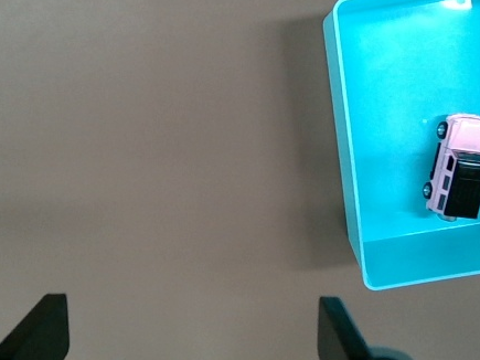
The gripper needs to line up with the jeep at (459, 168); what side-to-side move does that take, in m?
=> 0.29 to the right
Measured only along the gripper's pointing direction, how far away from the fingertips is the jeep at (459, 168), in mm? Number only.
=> 336
